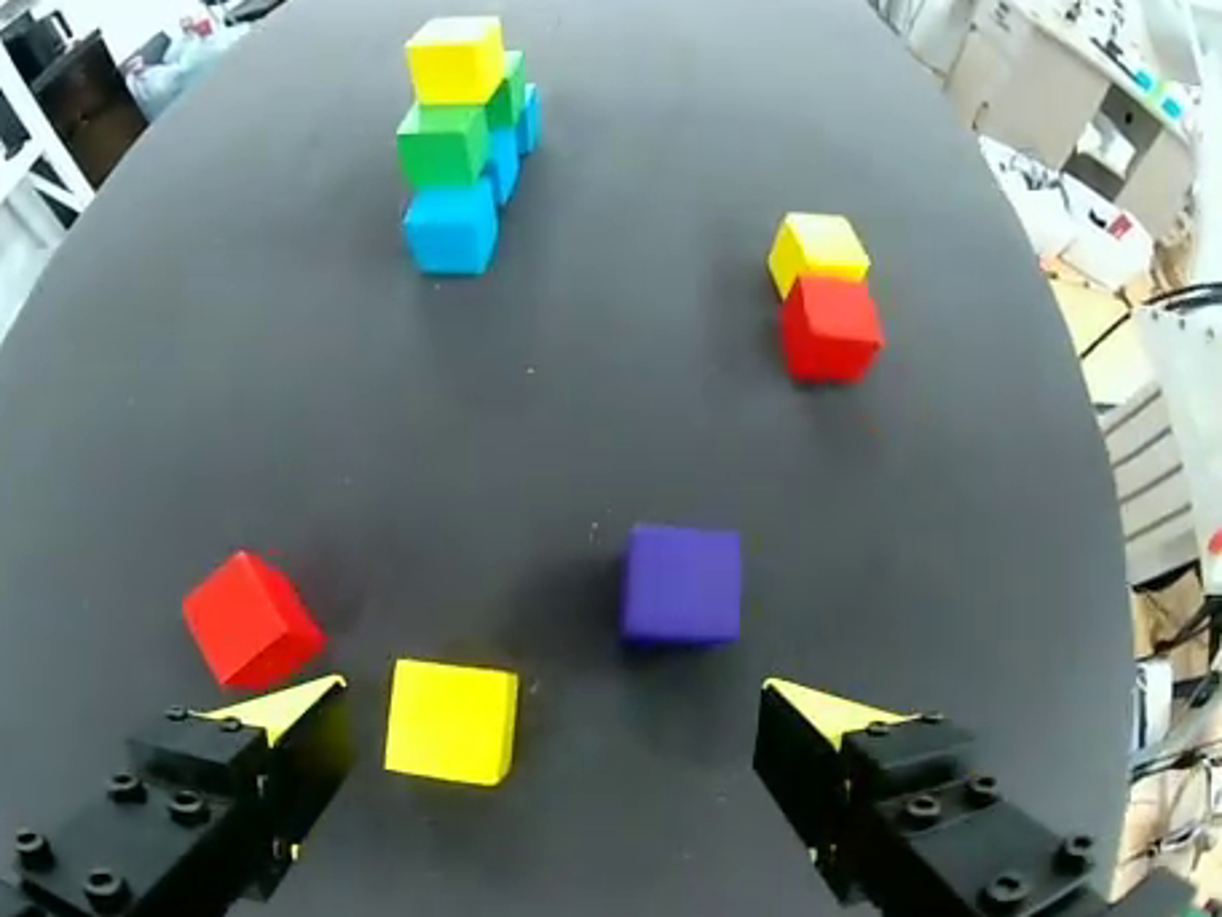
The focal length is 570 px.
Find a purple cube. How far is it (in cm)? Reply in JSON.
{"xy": [682, 569], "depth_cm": 15.1}
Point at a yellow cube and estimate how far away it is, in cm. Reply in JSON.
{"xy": [451, 711], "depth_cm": 13.7}
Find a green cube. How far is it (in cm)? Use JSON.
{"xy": [446, 140], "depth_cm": 18.6}
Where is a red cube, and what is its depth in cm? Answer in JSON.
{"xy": [832, 328], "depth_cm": 18.1}
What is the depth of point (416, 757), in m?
0.132
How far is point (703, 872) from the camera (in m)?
0.141
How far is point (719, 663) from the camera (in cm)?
16.8
